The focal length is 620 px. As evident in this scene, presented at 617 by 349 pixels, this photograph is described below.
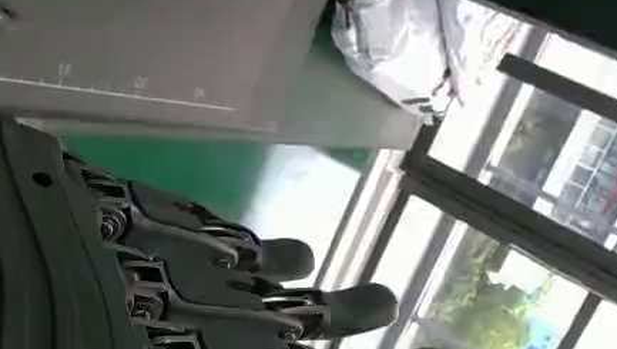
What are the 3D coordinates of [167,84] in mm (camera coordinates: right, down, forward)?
(-81, -52, 366)

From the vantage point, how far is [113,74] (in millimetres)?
330

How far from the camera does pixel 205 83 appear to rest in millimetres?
393

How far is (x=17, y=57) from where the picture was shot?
28.1 centimetres

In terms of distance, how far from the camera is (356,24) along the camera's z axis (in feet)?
1.597

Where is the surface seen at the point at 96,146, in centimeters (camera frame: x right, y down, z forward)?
(-12.7, -1.7, 38.6)

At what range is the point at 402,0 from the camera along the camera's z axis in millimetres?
496

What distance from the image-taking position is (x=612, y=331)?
2.498 metres

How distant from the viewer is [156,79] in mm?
356

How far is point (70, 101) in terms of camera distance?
31.9 cm

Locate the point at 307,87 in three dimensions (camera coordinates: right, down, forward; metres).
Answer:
(0.000, -0.074, 0.526)

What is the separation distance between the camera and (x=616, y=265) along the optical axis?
250.9 centimetres
